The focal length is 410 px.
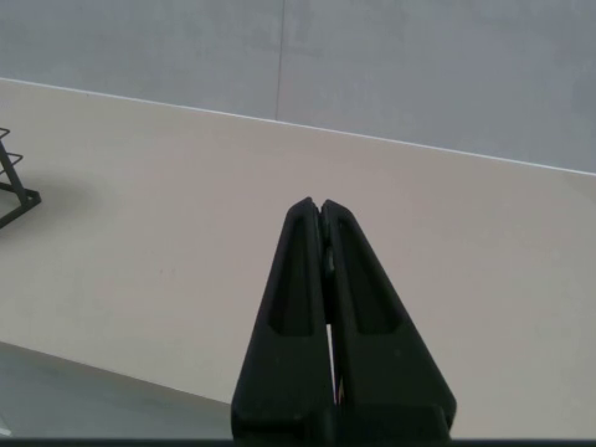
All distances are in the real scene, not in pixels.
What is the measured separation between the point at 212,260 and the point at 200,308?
6.5 cm

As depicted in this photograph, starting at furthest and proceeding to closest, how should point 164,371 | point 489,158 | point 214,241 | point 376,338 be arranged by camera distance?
point 489,158, point 214,241, point 164,371, point 376,338

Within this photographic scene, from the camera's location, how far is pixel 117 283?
0.41 metres

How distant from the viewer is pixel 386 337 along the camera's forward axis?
0.246 feet

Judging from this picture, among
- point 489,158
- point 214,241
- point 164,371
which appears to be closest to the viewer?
point 164,371

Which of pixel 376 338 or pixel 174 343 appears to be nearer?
pixel 376 338

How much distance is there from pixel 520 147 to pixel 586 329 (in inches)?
14.51

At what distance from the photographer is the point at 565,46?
1.926 ft

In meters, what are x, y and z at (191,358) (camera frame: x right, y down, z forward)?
(-0.094, 0.120, 0.354)

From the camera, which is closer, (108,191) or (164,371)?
(164,371)

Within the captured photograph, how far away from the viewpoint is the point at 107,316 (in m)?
0.38

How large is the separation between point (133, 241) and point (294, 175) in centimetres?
23.8

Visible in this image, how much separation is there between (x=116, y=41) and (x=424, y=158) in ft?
1.97

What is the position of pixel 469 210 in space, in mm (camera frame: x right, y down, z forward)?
(233, -17, 550)

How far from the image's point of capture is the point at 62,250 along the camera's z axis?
0.44 meters

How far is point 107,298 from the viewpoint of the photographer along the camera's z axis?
0.39m

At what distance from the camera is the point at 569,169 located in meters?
0.67

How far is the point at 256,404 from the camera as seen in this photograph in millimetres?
62

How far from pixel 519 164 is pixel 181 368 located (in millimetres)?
602

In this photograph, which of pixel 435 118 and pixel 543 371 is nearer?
pixel 543 371

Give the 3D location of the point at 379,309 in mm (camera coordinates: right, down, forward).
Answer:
(17, 18, 83)

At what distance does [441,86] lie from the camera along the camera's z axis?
658 millimetres

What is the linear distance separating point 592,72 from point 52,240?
774 mm
